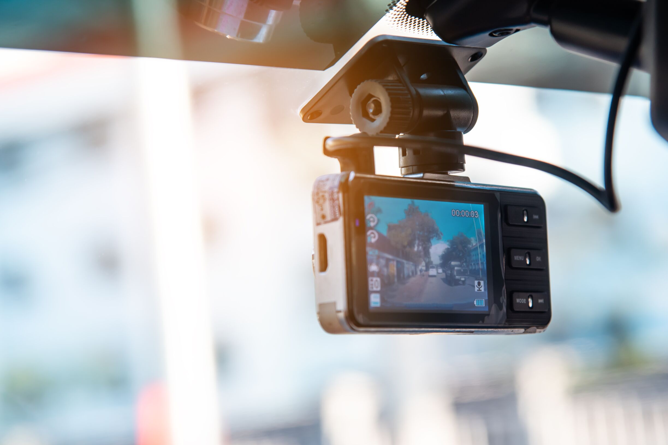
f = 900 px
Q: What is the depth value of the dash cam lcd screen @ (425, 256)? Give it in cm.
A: Approximately 31.5cm.
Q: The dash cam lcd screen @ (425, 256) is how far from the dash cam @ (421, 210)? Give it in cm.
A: Approximately 1.6cm.
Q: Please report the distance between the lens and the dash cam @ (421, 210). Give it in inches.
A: Approximately 12.5in.
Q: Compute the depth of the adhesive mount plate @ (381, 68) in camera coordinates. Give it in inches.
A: Approximately 13.2in.
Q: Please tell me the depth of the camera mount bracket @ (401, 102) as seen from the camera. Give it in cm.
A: Approximately 31.8cm.
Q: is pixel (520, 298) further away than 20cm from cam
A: Yes.
